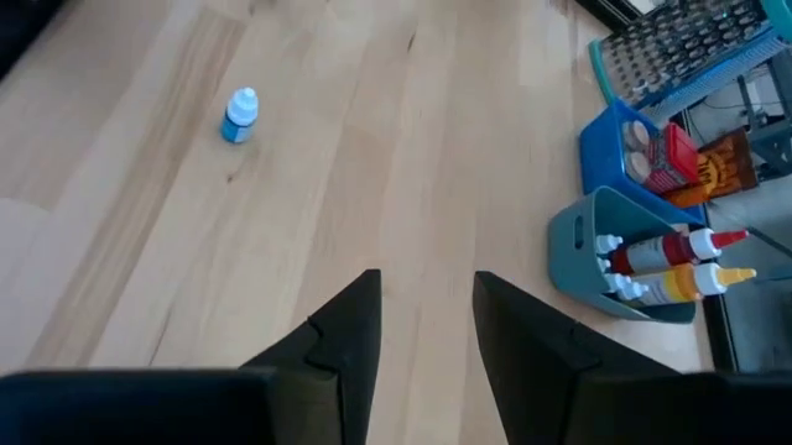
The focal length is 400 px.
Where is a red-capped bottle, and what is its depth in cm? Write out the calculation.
Location: (675, 249)
Edges: (675, 232), (682, 264)
Size in pixels = √((682 - 675)² + (264 - 232)²) = 33 px
Real size ≈ 3.1 cm
Distance = focal length × real size / size in pixels = 400 × 3.1 / 33 = 37.6 cm
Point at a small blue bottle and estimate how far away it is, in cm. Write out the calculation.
Location: (243, 104)
Edges: (227, 111), (255, 119)
Size in pixels = √((255 - 227)² + (119 - 111)²) = 29 px
Real size ≈ 1.7 cm
Distance = focal length × real size / size in pixels = 400 × 1.7 / 29 = 23.4 cm
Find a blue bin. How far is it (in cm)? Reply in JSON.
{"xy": [600, 136], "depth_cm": 46.0}
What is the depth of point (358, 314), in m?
0.077
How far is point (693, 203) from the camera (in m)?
0.446
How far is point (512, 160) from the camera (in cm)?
41.8
